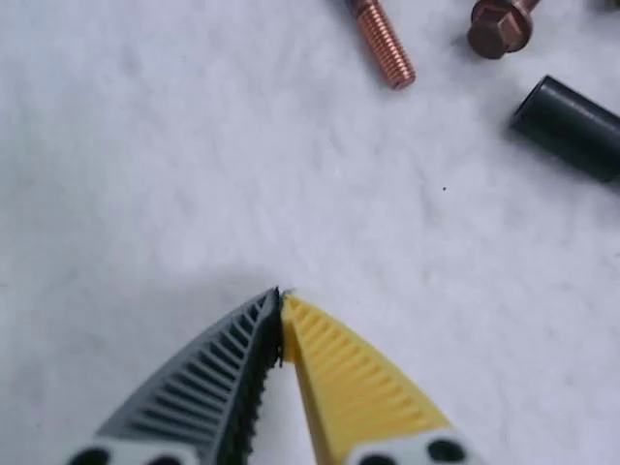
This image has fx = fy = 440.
Distance of the spot at pixel (203, 14) from the lens, in centimetres? Just the number.
15.9
Tell me how far into the scene the nearby sleeve located at (572, 127) sits, measured from the camera. Answer in centimetres. Just the number.
12.9
How far is the spot at pixel (472, 52) to the nearby sleeve located at (572, 127), in centimetres? Just the number.
4.2
